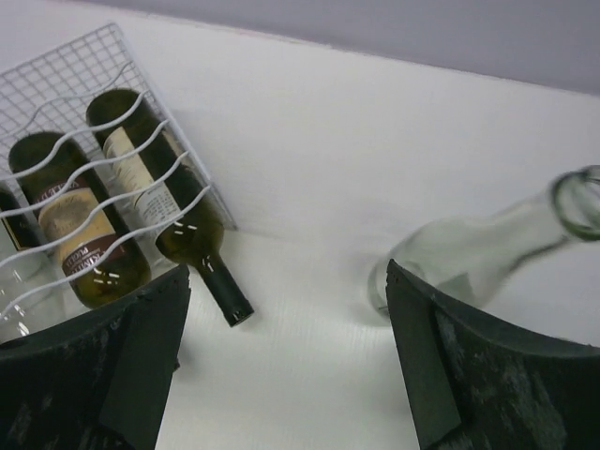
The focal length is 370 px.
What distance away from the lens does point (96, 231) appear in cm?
36.1

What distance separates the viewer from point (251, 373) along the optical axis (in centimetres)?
40.0

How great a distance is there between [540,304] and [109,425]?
480 millimetres

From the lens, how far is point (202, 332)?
16.20 inches

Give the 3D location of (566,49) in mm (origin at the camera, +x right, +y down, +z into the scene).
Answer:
(345, -232, 474)

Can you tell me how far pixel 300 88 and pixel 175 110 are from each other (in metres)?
0.17

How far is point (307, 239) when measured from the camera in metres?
0.45

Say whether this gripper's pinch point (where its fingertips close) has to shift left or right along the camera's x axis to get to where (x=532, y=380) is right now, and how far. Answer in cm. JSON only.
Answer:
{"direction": "right", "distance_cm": 4.2}

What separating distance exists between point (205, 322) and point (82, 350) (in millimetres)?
354

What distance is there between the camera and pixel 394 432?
15.26 inches

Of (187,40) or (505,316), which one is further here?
(187,40)

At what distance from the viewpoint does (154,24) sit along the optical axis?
1.774 feet

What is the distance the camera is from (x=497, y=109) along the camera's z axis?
0.52 m

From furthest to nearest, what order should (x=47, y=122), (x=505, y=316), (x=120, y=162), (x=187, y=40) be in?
(x=187, y=40), (x=47, y=122), (x=505, y=316), (x=120, y=162)

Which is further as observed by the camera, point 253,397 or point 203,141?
point 203,141

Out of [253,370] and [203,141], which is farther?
[203,141]

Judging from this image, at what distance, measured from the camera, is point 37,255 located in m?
0.37

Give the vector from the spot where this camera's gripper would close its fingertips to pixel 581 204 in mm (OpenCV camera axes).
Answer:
(126, -29, 7)

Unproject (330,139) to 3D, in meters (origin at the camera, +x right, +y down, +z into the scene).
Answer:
(0.037, -0.117, 0.491)

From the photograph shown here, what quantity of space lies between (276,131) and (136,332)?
0.42m

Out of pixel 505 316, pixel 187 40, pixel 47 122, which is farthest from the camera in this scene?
pixel 187 40

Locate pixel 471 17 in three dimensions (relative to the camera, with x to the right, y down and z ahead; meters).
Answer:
(0.212, -0.263, 0.456)

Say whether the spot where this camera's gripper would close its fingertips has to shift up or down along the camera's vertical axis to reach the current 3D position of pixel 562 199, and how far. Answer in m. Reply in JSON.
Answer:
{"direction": "up", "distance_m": 0.032}

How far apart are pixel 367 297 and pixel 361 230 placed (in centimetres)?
8.2

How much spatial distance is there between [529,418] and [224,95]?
1.692ft

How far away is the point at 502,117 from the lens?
51.2 cm

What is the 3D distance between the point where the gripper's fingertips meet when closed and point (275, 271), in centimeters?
28.9
